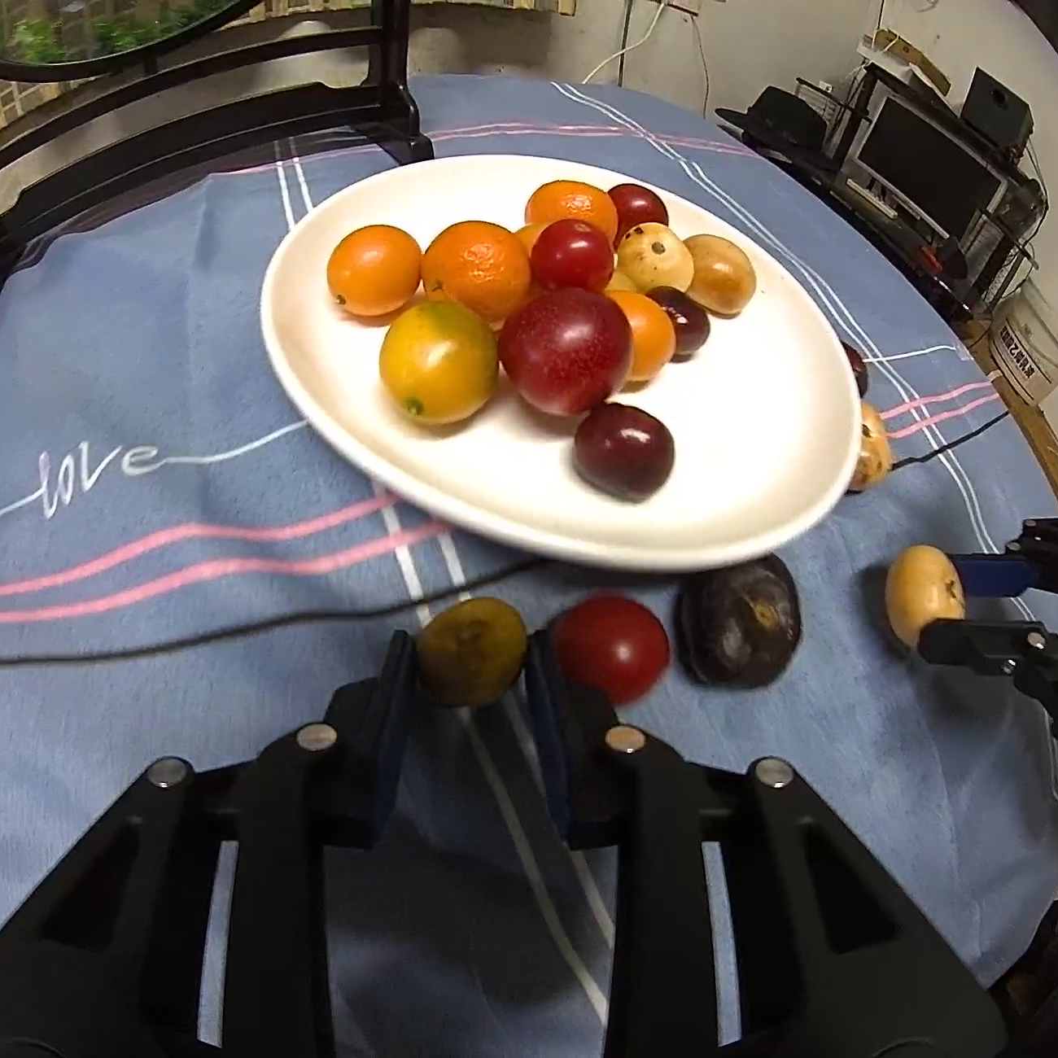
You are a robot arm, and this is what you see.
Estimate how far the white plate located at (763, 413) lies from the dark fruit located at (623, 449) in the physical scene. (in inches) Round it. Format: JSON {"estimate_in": 4}
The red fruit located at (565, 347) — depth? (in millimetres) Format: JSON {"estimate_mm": 135}
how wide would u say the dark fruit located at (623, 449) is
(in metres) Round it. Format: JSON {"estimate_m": 0.03}
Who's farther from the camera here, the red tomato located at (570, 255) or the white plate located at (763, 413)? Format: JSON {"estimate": "white plate"}
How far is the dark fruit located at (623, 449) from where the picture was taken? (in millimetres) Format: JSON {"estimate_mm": 141}
